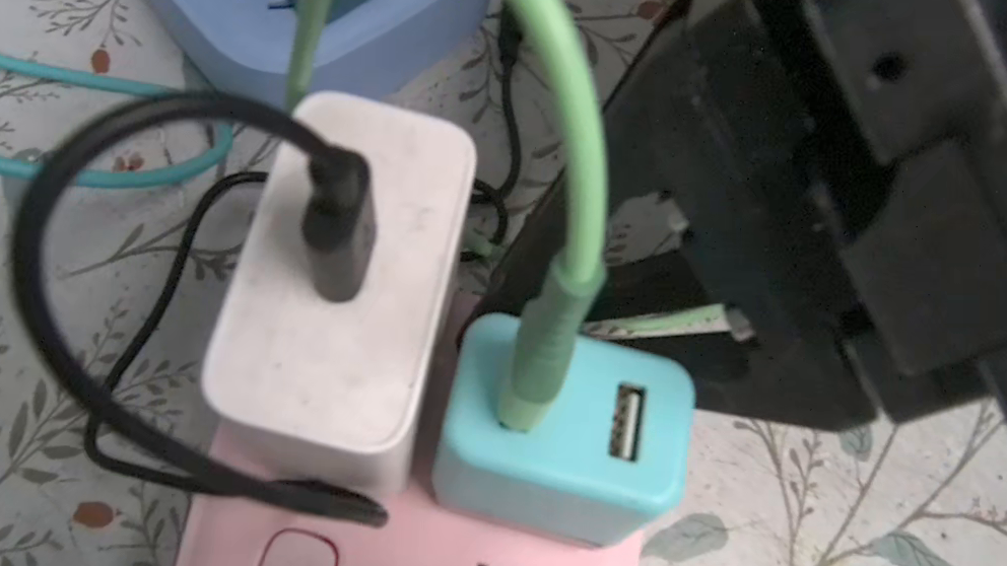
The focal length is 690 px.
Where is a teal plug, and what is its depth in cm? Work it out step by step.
Pixel: (578, 481)
Opposite edges: (448, 404), (685, 467)
Size in pixels = √((685 - 448)² + (467 - 404)²) = 245 px
Physical size ≈ 4.1 cm
Distance = focal length · physical size / size in pixels = 690 · 4.1 / 245 = 11.5 cm
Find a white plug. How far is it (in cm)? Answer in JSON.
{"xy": [314, 370], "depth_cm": 10.0}
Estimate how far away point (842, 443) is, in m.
0.20
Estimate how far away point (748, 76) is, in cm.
9.2
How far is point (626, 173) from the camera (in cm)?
10.8
